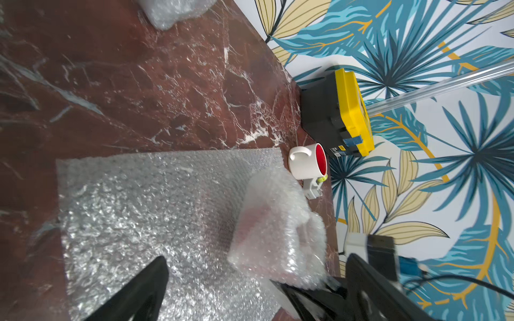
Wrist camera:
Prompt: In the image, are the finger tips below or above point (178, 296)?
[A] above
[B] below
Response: A

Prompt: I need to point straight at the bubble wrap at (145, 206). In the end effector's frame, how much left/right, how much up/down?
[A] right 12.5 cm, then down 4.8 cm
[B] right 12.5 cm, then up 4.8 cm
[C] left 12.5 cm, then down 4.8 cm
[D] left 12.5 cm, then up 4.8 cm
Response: C

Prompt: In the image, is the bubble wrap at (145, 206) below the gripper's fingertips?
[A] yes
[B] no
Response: B

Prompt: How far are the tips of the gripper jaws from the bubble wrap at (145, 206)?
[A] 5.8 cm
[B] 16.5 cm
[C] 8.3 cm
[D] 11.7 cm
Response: B

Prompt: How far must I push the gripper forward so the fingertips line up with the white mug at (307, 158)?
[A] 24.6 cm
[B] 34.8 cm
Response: B

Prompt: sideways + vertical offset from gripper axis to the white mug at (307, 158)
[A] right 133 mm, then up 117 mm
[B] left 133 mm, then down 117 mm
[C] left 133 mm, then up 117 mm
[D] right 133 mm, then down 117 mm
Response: D

